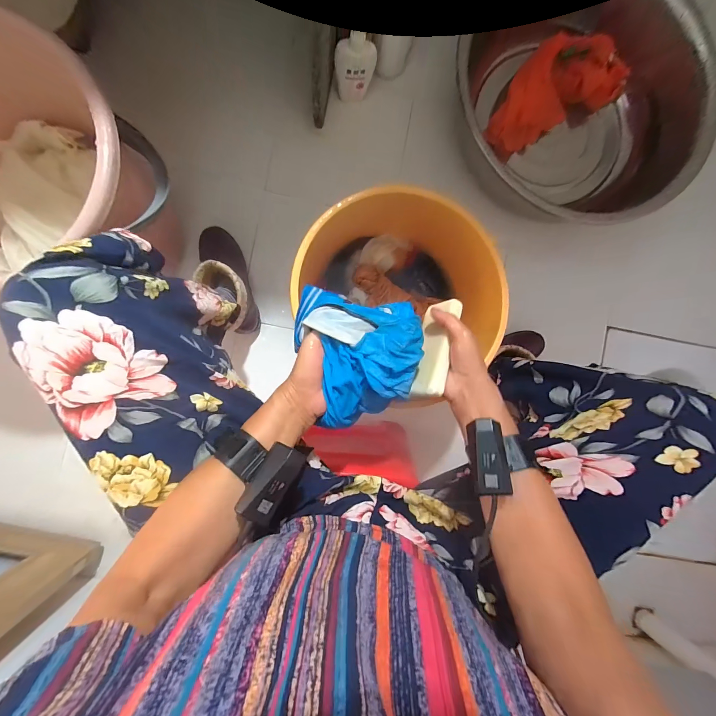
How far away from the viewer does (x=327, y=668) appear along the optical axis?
0.577 feet

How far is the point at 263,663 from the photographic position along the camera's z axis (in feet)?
0.611

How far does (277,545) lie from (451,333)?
28.7 cm

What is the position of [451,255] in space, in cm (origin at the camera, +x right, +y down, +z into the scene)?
(15.8, -17.3, 54.7)

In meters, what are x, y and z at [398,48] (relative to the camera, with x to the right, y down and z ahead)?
(0.090, -0.686, 0.720)

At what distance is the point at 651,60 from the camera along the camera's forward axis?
78.9 cm

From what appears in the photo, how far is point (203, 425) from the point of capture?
0.338m

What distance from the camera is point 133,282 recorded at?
1.098ft

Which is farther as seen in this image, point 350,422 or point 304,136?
point 304,136

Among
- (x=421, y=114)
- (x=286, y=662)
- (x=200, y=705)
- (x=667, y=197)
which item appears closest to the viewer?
(x=200, y=705)

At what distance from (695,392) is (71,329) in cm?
62.3

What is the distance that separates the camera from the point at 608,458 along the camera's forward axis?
1.144 ft

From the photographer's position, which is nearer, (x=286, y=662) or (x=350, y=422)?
(x=286, y=662)

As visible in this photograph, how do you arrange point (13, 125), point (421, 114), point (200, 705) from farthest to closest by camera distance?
point (421, 114) → point (13, 125) → point (200, 705)

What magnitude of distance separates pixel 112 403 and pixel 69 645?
166 millimetres

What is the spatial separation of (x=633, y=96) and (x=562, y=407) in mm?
946

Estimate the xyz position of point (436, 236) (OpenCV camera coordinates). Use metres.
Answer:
(0.132, -0.205, 0.548)

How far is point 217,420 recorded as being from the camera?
0.360m

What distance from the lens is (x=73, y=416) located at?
0.277 metres

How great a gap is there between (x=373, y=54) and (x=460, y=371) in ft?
2.318

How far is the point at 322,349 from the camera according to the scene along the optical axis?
0.366 metres

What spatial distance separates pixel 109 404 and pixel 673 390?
0.574 meters

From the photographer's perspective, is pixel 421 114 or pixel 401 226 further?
pixel 421 114
